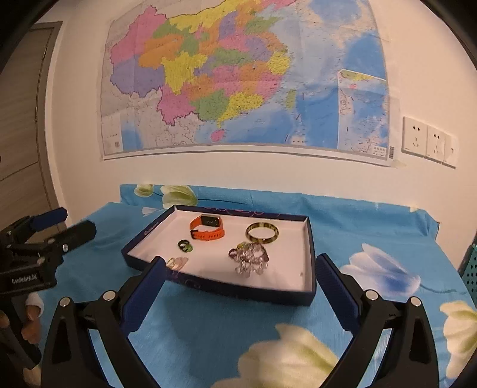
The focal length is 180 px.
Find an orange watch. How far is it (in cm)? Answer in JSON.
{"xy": [206, 220], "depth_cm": 36.9}
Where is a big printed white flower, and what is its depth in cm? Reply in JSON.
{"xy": [287, 358], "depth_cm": 13.3}
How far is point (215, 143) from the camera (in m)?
0.420
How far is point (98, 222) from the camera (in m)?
0.387
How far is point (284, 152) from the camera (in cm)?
38.6
